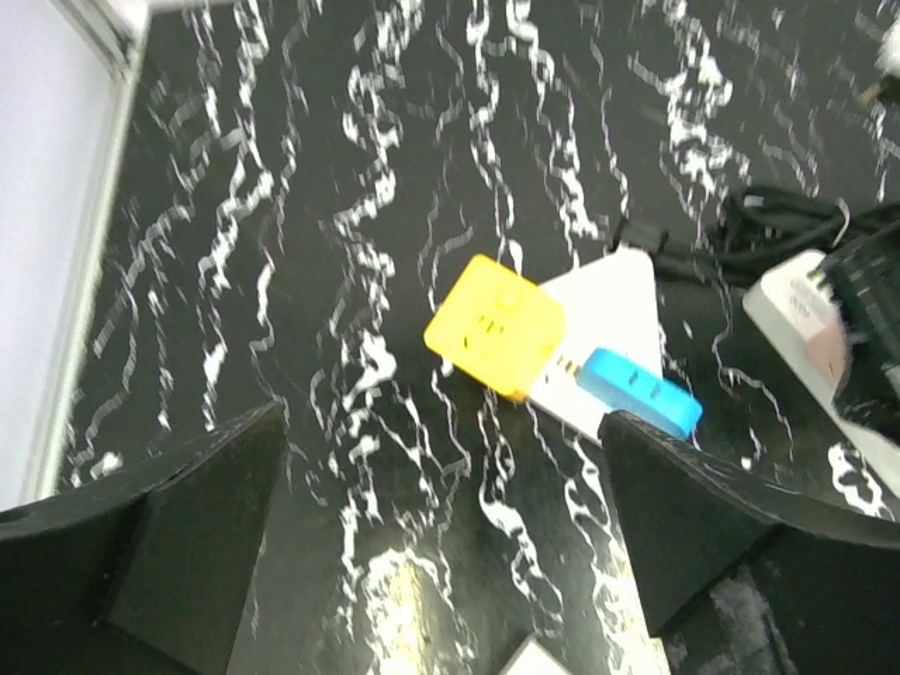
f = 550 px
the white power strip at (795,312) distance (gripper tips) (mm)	297
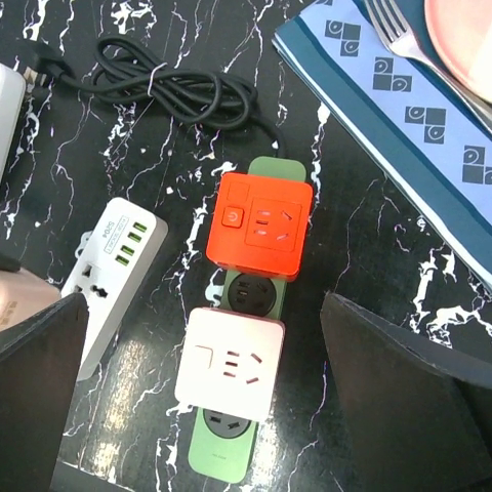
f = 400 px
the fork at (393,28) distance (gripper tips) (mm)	328
